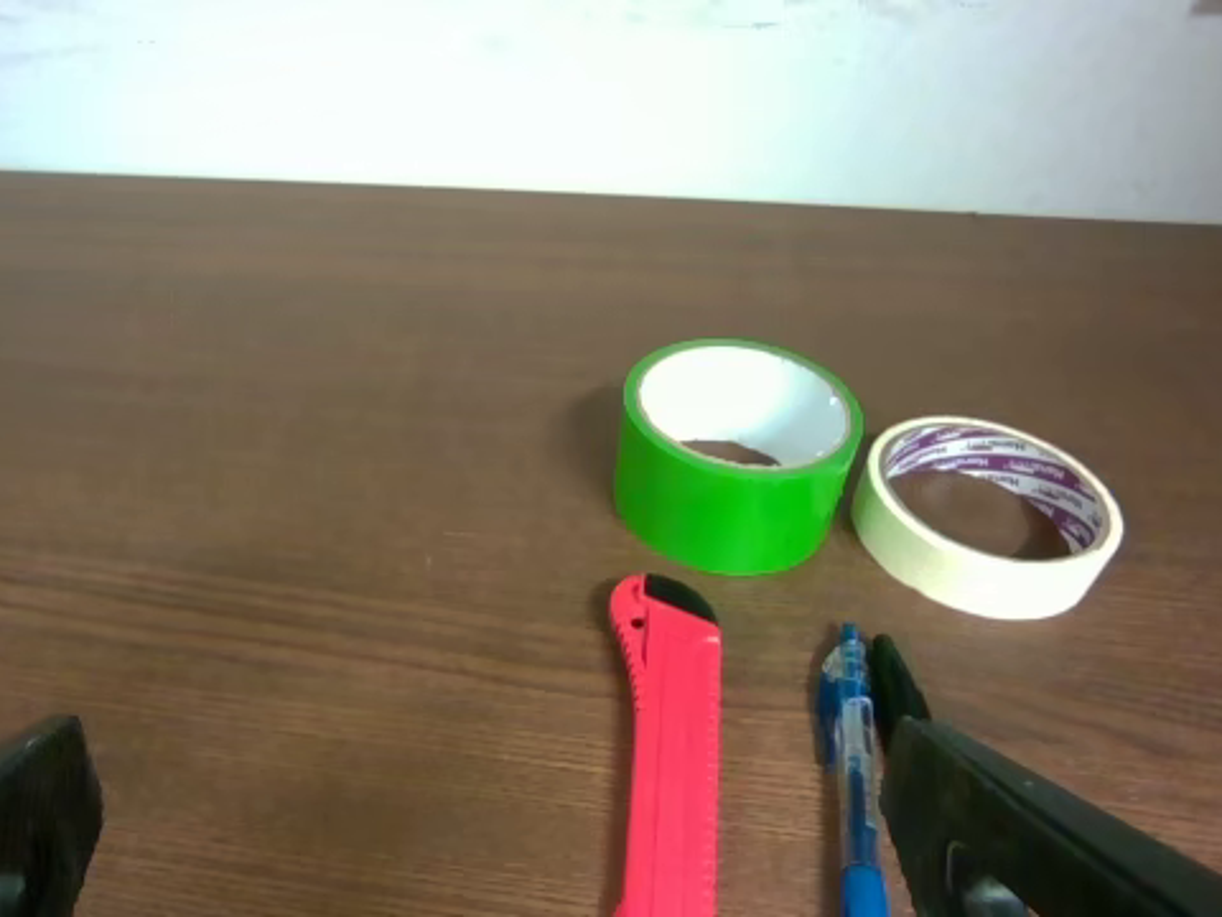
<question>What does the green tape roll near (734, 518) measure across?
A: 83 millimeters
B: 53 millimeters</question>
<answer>A</answer>
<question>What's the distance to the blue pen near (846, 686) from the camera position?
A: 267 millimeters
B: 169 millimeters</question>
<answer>A</answer>
